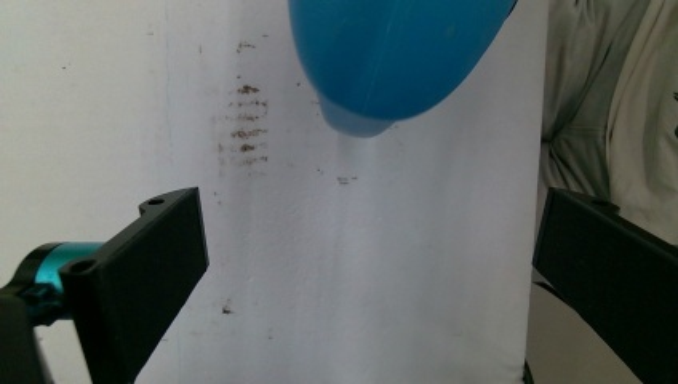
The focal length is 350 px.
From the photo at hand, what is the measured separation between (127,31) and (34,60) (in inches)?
2.89

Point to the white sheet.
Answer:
[360, 264]

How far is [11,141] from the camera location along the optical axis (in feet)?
0.877

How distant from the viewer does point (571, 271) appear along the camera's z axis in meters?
0.088

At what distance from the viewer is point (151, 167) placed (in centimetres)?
27.3

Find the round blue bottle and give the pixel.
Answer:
(400,56)

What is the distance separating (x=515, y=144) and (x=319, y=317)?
216 mm

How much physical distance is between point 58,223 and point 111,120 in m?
0.093

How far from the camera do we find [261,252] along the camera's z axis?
28.2 centimetres

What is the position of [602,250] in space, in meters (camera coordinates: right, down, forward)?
(0.060, 0.013, 0.079)

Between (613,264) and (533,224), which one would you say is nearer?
(613,264)

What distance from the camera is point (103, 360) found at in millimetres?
61

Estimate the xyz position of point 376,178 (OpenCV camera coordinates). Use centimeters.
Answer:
(3.0, -1.1, 28.1)

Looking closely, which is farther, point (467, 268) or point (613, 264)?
point (467, 268)

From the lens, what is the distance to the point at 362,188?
281 mm

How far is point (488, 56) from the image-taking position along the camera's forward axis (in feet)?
0.910

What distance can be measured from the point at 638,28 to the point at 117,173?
0.525 m

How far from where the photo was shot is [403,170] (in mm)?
281
